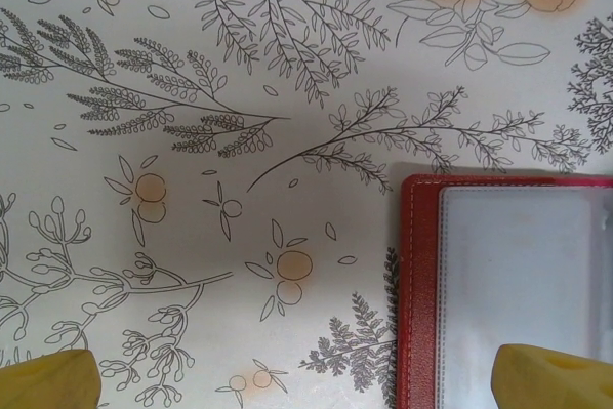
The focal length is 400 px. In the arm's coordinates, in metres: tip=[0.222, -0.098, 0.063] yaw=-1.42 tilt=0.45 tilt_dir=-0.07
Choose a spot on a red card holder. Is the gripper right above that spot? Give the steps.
Red card holder: at (420, 190)
Where the gripper would land: (280, 311)
Offset right in the image ≈ 0.051 m
Offset up in the image ≈ 0.043 m
Image right, in the arm's axes = (cos(yaw), sin(yaw)) = (cos(-1.42), sin(-1.42)) = (0.150, -0.989)
Image up, in the arm's axes = (-sin(yaw), cos(yaw)) = (0.989, 0.150)
Move = offset right · image right + offset up · image up = 0.051 · (0.150, -0.989) + 0.043 · (0.989, 0.150) = (0.050, -0.044) m
Target = tip + move = (0.222, -0.098) + (0.050, -0.044) = (0.272, -0.142) m
Length of the move = √(0.050² + (-0.044)²) = 0.067 m
Lined up (within 0.02 m)? 0.067 ≥ 0.02, so no
